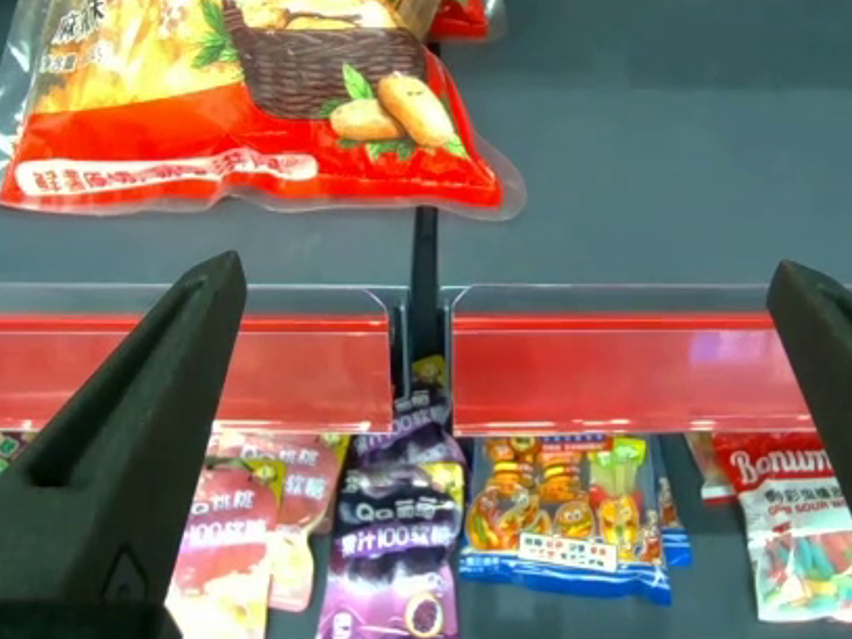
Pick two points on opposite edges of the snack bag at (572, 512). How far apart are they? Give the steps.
Physical span ~ 15.8 cm
Edge pixels: (470, 502), (661, 521)
Span in the image = sqrt((661 - 470)**2 + (521 - 502)**2) = 192 px
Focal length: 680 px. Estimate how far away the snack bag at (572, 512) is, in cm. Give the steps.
Depth = focal length * physical span / span in the image = 680 * 15.8 / 192 = 56.0 cm
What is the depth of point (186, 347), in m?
0.100
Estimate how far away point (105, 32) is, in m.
0.239
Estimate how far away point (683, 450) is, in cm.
61.8
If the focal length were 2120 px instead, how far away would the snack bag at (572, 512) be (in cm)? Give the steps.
Depth = focal length * physical span / span in the image = 2120 * 15.8 / 192 = 174.5 cm
